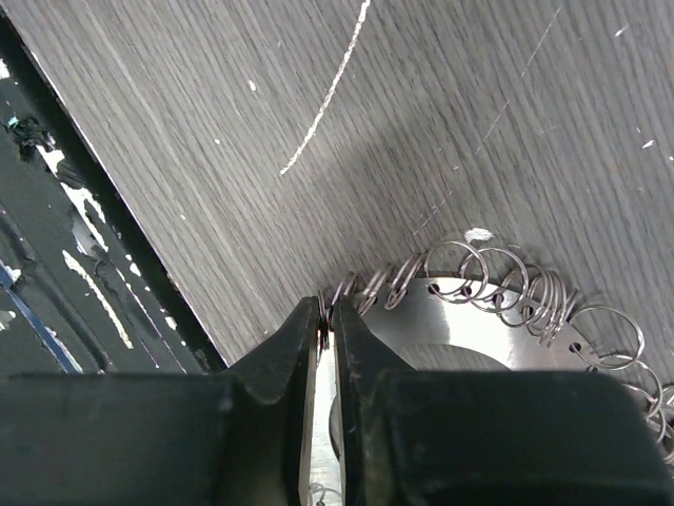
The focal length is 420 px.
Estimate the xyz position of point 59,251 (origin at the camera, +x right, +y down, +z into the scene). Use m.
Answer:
(-0.114, -0.003, 0.172)

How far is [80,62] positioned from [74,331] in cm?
11.2

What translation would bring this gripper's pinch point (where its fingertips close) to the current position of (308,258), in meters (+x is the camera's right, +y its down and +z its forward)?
(-0.007, -0.017, 0.007)

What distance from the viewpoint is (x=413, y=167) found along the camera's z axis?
0.140 metres

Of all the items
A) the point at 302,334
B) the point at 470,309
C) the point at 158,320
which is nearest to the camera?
the point at 302,334

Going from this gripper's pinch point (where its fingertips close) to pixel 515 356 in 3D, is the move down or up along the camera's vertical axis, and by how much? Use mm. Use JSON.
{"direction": "down", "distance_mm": 19}

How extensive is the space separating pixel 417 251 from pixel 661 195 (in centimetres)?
7.9

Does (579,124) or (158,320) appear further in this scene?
(158,320)

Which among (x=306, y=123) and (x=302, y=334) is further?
(x=306, y=123)

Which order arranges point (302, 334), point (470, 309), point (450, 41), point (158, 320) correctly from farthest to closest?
point (158, 320) > point (470, 309) > point (450, 41) > point (302, 334)

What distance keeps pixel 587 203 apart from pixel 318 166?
0.296ft

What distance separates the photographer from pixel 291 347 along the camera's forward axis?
0.097 metres

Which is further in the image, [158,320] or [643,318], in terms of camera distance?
[158,320]

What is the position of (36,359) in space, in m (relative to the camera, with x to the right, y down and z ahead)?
(-0.137, 0.047, 0.189)

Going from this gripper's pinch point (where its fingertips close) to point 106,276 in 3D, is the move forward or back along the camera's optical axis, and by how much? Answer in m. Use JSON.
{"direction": "forward", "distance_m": 0.023}

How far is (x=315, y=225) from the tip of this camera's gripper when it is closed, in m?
0.030

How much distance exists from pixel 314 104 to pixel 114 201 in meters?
0.089

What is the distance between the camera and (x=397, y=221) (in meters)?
0.147

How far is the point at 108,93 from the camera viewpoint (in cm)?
14.8

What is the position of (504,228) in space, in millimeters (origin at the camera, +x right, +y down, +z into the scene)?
(60, -10, 142)

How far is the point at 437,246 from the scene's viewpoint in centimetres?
14.6

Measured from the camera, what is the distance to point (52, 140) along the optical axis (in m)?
0.157

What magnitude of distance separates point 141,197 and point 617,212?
0.555 feet

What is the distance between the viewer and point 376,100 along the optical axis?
5.32 inches

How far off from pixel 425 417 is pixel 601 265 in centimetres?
13.8

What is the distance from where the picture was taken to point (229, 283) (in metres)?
0.164

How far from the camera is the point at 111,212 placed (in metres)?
0.164
